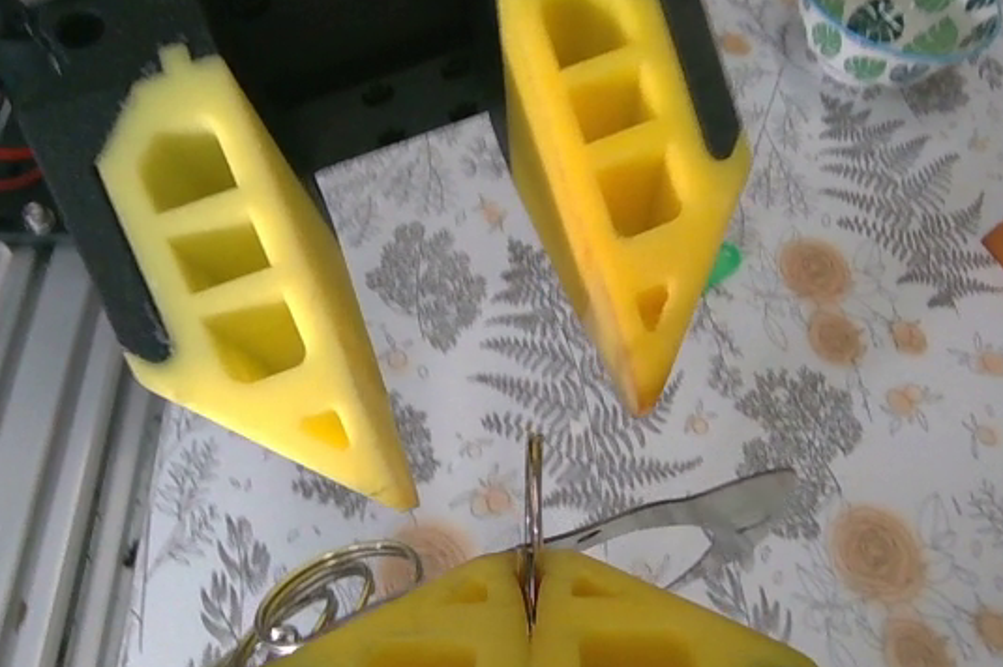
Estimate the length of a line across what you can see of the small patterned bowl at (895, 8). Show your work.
Actual size ≈ 12.2 cm
Edges: (801, 5), (1000, 5)
Apparent size = 1000 − 801 = 199 px
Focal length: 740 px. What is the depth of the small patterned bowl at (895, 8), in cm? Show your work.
Depth = focal length × actual size / apparent size = 740 × 12.2 / 199 = 45.4 cm
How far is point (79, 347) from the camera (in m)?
0.34
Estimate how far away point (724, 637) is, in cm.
6.8
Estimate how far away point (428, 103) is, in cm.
14.7
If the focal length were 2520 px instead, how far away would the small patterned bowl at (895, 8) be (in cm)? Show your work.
Depth = focal length × actual size / apparent size = 2520 × 12.2 / 199 = 154.5 cm
